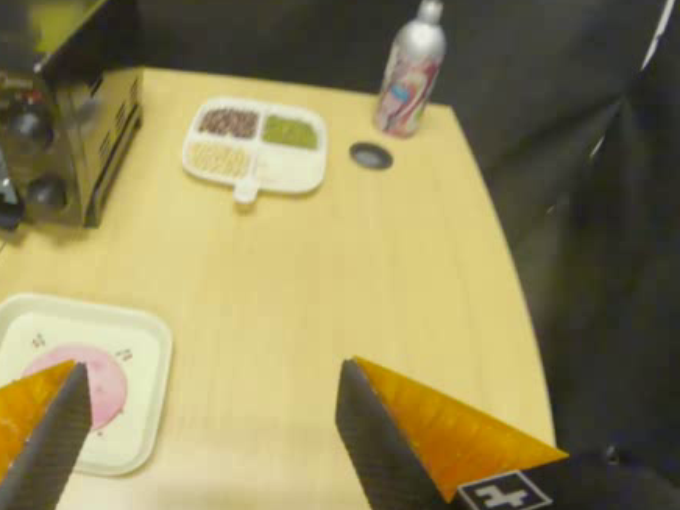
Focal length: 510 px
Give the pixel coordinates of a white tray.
(130, 339)
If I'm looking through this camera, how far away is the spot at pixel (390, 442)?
0.115 m.
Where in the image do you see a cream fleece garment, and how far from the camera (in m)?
Cream fleece garment not found.
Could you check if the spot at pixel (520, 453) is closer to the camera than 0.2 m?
Yes.
